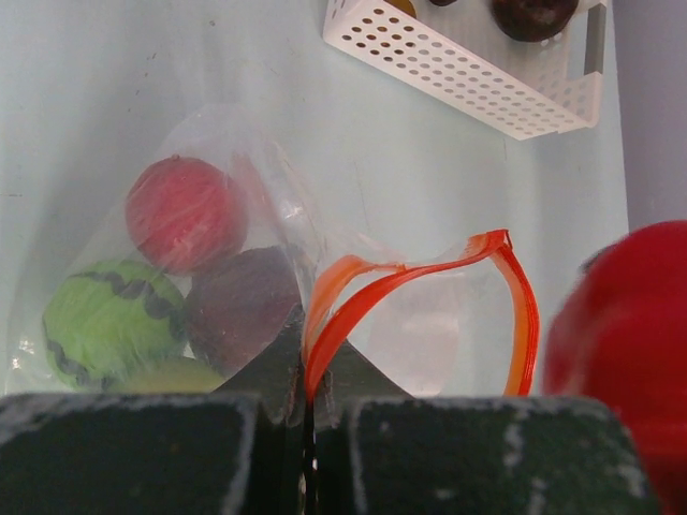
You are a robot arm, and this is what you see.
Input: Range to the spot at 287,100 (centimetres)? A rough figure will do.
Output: 39 centimetres.
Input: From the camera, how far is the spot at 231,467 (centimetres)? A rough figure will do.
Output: 3 centimetres.
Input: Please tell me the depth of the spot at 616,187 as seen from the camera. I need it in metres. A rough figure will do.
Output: 0.64 metres.
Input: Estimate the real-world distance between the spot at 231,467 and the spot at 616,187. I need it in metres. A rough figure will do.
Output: 0.73 metres.
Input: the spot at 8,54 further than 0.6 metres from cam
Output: No.
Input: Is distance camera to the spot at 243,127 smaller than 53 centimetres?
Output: Yes.
